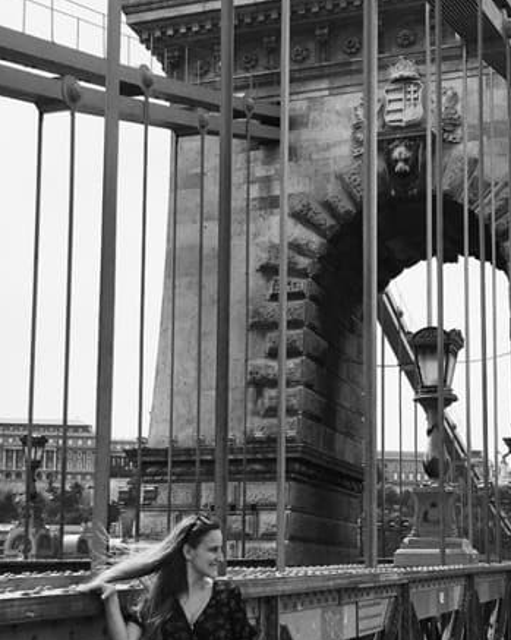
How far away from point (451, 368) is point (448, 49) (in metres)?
9.15

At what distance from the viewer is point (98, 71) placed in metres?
15.5

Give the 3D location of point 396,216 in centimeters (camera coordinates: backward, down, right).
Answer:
(-2164, -192, 262)

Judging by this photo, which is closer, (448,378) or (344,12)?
(448,378)

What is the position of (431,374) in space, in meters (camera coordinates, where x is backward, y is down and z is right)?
(-12.16, 0.58, 1.86)

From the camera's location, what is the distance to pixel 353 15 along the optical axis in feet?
67.8

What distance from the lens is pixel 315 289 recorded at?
20.4 meters

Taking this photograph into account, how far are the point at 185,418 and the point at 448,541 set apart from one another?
8.60 meters

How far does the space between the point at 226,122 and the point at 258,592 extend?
2.06 metres

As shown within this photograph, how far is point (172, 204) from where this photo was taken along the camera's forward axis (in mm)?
19505

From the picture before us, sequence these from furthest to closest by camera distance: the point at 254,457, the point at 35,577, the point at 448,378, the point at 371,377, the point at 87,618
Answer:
the point at 254,457
the point at 448,378
the point at 371,377
the point at 35,577
the point at 87,618

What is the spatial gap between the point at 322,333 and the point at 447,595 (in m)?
11.6

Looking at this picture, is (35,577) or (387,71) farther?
(387,71)

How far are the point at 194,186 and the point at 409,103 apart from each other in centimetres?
437

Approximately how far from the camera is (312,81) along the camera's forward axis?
20948mm

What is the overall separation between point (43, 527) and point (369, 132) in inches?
386

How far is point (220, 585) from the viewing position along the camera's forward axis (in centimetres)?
379

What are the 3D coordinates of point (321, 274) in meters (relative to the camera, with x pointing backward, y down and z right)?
(-20.53, -0.79, 1.17)

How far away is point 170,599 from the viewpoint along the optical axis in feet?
12.0

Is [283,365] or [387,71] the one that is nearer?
[283,365]

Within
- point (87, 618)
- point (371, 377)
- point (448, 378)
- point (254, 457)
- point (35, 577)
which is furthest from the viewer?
point (254, 457)

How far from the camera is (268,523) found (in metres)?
19.2

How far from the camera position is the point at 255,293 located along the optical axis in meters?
20.4
